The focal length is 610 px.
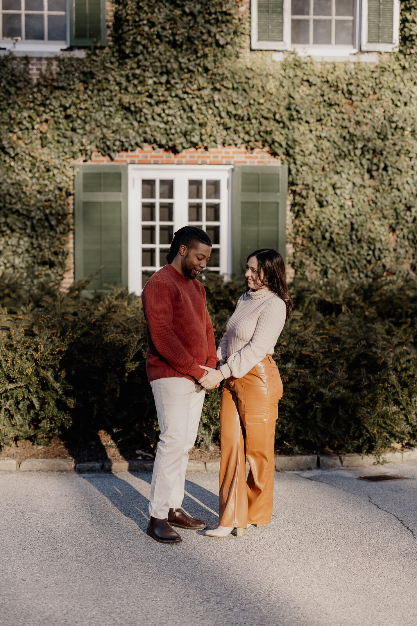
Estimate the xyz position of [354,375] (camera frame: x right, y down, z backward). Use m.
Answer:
(1.38, 0.59, -5.79)

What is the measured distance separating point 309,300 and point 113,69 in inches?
188

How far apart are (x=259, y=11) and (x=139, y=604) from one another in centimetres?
920

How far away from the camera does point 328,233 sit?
384 inches

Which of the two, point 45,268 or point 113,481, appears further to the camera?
point 45,268

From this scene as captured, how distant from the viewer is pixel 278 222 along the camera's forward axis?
9.77 m

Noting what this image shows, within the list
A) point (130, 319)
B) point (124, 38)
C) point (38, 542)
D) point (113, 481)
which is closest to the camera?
point (38, 542)

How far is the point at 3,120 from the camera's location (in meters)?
9.47

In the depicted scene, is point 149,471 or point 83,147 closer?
point 149,471

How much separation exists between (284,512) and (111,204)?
6.60 metres

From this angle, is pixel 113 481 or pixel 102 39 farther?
pixel 102 39

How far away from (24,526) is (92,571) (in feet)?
2.73

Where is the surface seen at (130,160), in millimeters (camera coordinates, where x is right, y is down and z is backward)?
(-1220, -2393, -9641)

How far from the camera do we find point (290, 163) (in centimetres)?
972

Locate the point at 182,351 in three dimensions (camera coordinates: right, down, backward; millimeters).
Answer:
(-146, 213, -3438)

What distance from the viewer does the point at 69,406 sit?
17.4ft

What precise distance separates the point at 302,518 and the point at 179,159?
688 cm

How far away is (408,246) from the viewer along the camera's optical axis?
10016 millimetres

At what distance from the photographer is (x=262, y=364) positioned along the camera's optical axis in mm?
3672

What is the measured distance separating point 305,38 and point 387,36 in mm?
1289

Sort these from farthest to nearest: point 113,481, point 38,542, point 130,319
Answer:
point 130,319 > point 113,481 > point 38,542

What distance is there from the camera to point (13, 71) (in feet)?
30.9

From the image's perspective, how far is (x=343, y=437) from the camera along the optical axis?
5430 millimetres
